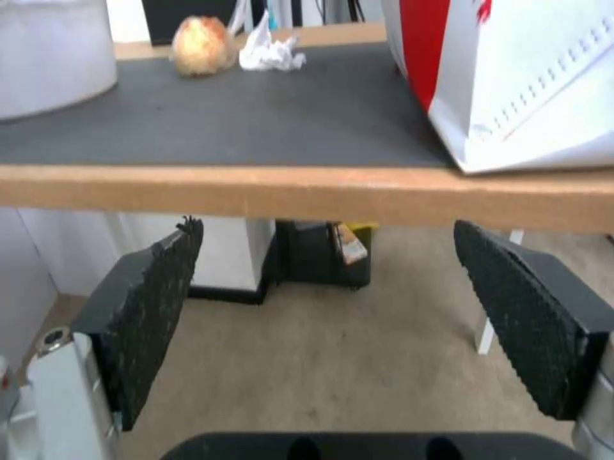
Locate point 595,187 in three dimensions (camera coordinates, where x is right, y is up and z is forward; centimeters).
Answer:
(16.1, 1.7, 17.4)

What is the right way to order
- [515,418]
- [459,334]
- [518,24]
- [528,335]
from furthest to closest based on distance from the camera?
[459,334]
[515,418]
[518,24]
[528,335]

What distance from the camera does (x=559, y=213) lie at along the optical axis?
0.180m

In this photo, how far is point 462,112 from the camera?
19.3 cm

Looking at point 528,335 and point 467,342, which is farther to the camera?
point 467,342

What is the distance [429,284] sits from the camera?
1.277 metres

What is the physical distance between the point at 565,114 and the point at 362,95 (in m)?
0.193

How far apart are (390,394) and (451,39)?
922 mm

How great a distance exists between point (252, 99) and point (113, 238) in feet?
3.693

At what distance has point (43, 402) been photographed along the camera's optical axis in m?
0.063

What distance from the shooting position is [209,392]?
0.995 m

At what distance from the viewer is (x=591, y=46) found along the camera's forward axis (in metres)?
0.161

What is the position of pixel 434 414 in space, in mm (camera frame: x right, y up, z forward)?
(374, -414, 917)

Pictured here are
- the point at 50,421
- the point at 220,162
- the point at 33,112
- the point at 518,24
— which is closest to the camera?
the point at 50,421

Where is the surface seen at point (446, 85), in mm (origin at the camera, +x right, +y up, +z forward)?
(90, 70, 201)

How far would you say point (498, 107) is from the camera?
18.1 centimetres

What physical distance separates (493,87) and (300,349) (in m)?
0.995

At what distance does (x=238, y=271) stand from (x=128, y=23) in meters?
0.718

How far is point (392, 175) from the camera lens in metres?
0.207

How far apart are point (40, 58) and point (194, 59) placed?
0.577 ft

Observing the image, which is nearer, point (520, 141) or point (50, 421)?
point (50, 421)

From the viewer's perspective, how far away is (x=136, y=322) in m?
0.085

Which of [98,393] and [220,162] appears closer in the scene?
[98,393]
